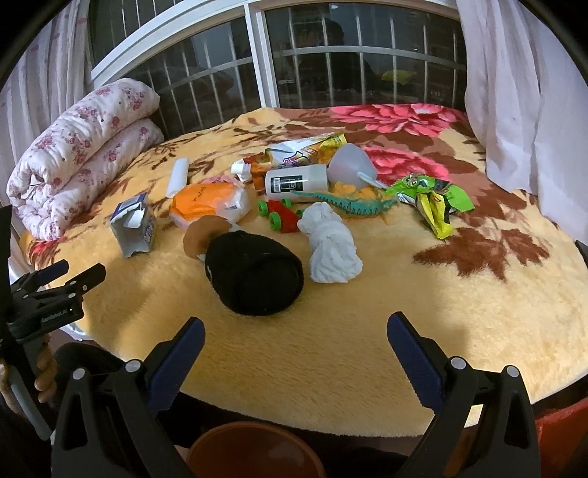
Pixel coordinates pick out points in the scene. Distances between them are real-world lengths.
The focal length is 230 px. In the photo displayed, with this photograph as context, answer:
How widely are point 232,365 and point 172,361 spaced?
0.227ft

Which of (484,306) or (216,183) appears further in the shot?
(216,183)

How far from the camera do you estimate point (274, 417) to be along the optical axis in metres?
0.121

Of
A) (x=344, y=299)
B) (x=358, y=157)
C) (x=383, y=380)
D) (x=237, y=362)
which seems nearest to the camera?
(x=383, y=380)

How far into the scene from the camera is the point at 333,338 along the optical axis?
0.458ft

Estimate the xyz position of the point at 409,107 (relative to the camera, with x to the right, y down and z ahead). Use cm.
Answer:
(32.4, -42.4, 48.8)

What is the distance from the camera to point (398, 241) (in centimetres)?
20.6

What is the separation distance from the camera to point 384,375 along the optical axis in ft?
0.386

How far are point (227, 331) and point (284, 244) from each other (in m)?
0.104

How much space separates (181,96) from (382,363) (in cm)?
108.8

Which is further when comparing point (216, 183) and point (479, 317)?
point (216, 183)

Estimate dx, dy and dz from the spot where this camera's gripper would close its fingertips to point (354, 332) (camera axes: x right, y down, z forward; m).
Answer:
(0.037, 0.014, 0.010)

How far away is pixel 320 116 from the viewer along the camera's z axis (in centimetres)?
55.4

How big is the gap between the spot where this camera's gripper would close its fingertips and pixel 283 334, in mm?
26

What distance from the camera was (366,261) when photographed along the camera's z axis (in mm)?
187

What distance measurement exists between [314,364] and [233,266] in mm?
79

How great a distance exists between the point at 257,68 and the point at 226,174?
0.424 meters

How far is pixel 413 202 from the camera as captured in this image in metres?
0.244

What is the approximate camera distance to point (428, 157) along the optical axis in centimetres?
34.3

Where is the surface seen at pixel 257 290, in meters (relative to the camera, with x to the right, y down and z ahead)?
(-0.024, 0.021, 0.135)

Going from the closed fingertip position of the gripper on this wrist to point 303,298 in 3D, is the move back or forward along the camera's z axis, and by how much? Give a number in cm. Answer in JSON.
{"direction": "forward", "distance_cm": 3.5}

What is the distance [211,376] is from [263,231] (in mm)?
160

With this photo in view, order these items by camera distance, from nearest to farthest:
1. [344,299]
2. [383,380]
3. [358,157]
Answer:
[383,380], [344,299], [358,157]

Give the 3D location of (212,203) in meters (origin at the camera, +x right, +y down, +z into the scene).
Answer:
(-0.101, -0.063, 0.255)

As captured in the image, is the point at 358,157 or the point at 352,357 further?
the point at 358,157

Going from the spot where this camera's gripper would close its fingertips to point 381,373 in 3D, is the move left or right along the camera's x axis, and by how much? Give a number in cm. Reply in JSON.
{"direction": "right", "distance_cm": 5.1}

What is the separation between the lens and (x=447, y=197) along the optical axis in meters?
0.182
